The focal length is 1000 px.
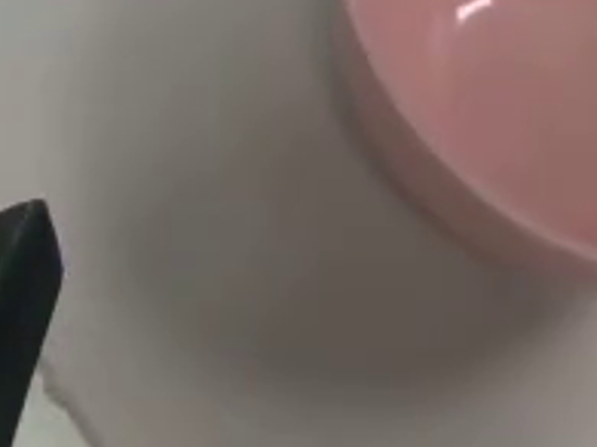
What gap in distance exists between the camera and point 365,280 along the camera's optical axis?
0.273 meters

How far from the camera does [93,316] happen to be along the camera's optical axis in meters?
0.258

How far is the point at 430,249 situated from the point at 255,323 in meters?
0.054

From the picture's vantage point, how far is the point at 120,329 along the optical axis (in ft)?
0.848

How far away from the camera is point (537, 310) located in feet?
0.910

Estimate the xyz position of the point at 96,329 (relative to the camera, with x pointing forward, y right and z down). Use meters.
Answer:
(0.257, -0.051, 0.027)

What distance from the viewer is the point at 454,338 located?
271 millimetres

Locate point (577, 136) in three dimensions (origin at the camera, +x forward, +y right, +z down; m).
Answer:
(0.292, 0.082, -0.026)

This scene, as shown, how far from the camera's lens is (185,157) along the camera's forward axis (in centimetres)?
27.8

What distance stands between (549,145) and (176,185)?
0.354 ft

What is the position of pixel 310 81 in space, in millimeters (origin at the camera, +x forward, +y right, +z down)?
(292, 4, -41)

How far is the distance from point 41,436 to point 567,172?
0.524 feet

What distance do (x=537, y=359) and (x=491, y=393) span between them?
1.7 cm

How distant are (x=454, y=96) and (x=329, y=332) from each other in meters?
0.079

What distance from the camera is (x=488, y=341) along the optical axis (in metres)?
0.272

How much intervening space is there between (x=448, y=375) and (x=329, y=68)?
95 mm

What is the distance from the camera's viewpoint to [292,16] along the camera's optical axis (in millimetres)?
298

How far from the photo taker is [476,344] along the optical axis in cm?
27.1
